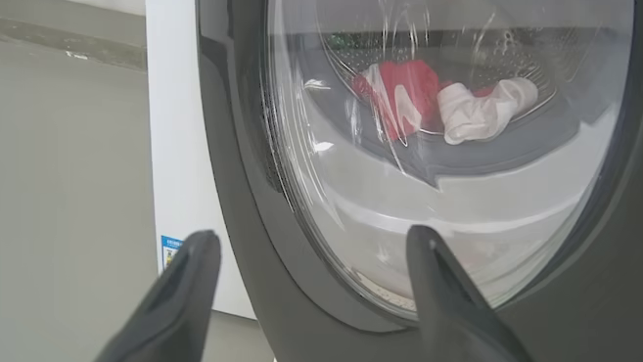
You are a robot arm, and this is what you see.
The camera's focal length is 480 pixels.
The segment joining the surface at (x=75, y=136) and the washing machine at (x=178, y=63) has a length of 27.6 in.
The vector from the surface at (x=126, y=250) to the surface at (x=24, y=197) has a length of 9.8 in.
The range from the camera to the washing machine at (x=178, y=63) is 19.3 in.
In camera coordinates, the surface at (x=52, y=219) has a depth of 32.8 in.
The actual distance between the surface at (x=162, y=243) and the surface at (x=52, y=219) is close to 13.0 in.
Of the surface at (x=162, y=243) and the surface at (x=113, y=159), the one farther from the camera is the surface at (x=113, y=159).
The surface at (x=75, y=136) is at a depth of 42.0 in.
